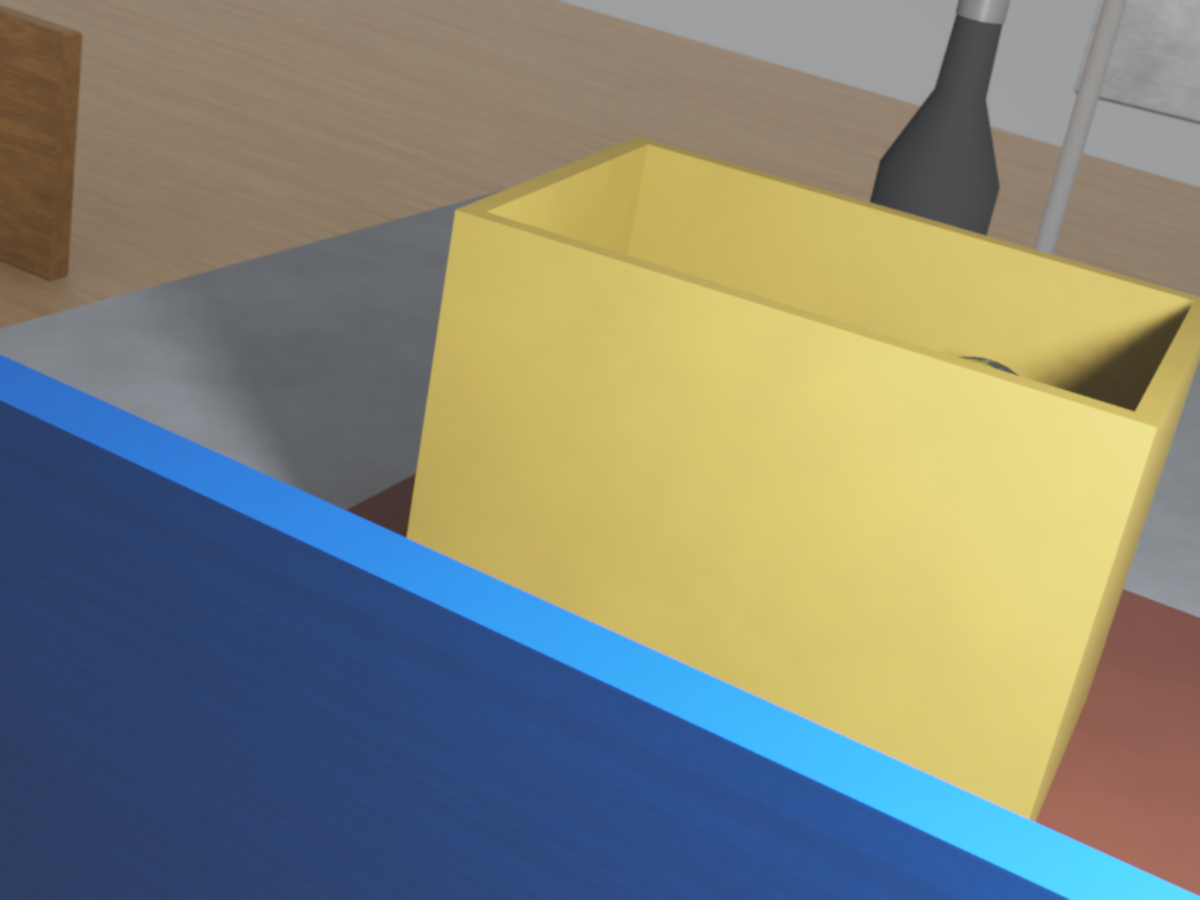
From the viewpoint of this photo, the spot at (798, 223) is 91.4 cm away.
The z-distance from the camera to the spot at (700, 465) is 76.3 cm.
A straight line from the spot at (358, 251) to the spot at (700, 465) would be 67.6 cm long.
